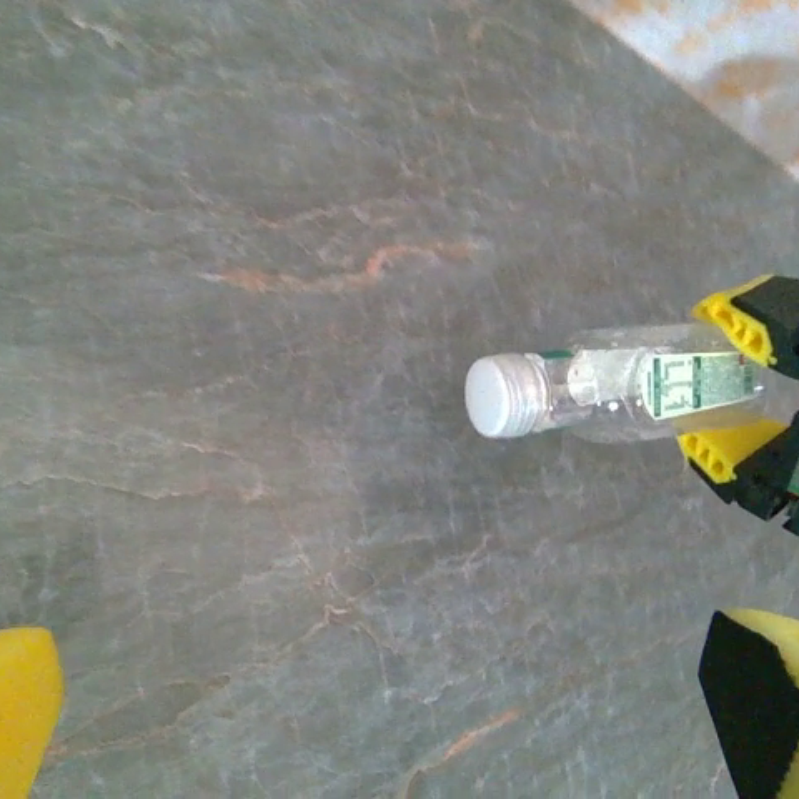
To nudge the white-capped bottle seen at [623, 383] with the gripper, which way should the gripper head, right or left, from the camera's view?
right
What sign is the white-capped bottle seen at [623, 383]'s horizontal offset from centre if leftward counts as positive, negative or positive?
negative
